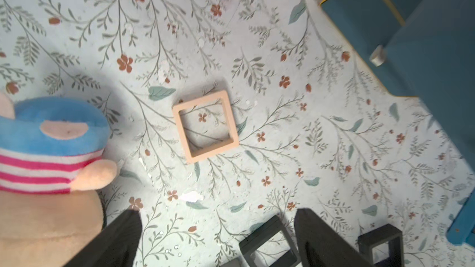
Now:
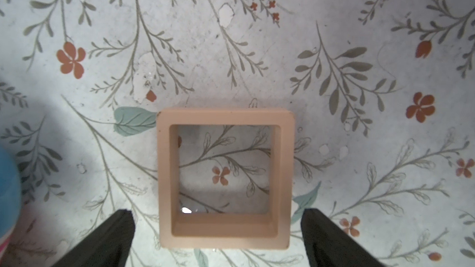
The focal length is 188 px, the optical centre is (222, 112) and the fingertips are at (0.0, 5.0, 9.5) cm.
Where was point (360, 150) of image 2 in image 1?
[262, 101]
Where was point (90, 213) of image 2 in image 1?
[136, 143]
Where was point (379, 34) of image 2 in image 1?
[266, 51]
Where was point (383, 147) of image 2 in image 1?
[271, 100]
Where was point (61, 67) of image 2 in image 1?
[119, 67]
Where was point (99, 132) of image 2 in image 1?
[140, 100]
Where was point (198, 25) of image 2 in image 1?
[189, 46]
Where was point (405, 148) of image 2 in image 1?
[280, 99]
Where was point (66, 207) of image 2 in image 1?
[122, 141]
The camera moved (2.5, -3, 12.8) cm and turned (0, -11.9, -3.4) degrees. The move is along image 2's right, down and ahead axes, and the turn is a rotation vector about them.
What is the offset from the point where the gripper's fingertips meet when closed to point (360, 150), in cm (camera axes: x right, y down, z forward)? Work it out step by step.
Match in image 1: (262, 101)
Lens distortion: small
With the camera's turn undone = (262, 101) rotated by (0, 11.9, 3.4) degrees = (306, 104)
Shift in x = 306 - 360 = -54 px
Pixels from centre = 306 - 222 = 84 px
Depth = (focal length * move right - pixels from centre * move ahead) / shift = (188 * 2.5 - 84 * 12.8) / (-54) = (470 - 1075.2) / (-54) = -605.2 / (-54) = 11.2 cm
Right of the camera = (x - centre x) * depth / focal length = (360 - 222) * 11.2 / 188 = 8.2 cm
Down from the camera = (y - centre y) * depth / focal length = (150 - 112) * 11.2 / 188 = 2.3 cm
From the fingertips = (right, down, depth) - fingertips = (8.2, 2.3, 11.2) - (0.0, 5.0, 9.5) = (8.2, -2.7, 1.7) cm
Between the fingers? no
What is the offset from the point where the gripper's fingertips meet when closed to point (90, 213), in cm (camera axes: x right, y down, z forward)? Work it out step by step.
Match in image 1: (136, 143)
Lens distortion: small
With the camera's turn undone = (136, 143) rotated by (0, 11.9, 3.4) degrees = (178, 137)
Shift in x = 178 - 90 = 88 px
Pixels from centre = 178 - 222 = -44 px
Depth = (focal length * move right - pixels from centre * move ahead) / shift = (188 * 2.5 - (-44) * 12.8) / 88 = (470 - (-563.2)) / 88 = 1033.2 / 88 = 11.7 cm
Right of the camera ~ -8.2 cm
Down from the camera ~ 5.9 cm
From the fingertips = (right, down, depth) - fingertips = (-8.2, 5.9, 11.7) - (0.0, 5.0, 9.5) = (-8.2, 0.9, 2.2) cm
Between the fingers? no
